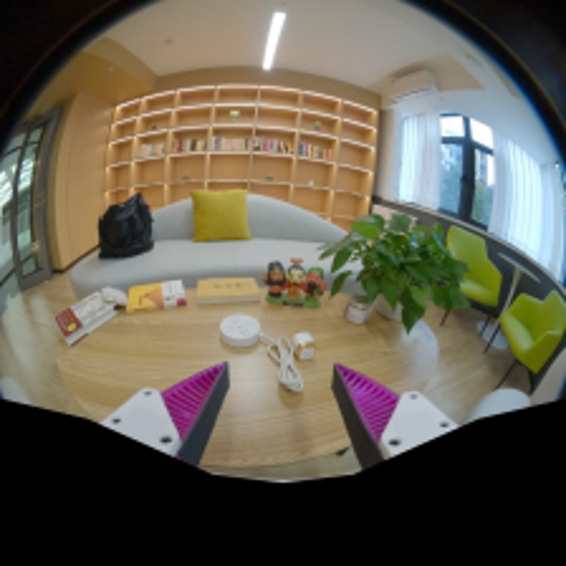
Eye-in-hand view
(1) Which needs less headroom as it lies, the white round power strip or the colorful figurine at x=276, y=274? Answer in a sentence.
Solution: The one that's less tall is the white round power strip.
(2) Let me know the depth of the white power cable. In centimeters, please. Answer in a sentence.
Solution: The white power cable sits 48.6 cm from the camera.
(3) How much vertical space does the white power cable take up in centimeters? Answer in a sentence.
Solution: In this pose, the height of the white power cable is 3.1 cm.
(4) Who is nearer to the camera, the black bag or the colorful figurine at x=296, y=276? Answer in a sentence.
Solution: Looking at the black bag and the colorful figurine at x=296, y=276, what sits nearer the lens is the colorful figurine.
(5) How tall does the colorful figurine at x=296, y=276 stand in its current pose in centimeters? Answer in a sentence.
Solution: As it sits, the colorful figurine at x=296, y=276 is 11.7 cm tall.
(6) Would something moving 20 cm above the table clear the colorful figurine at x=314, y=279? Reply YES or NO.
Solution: YES.
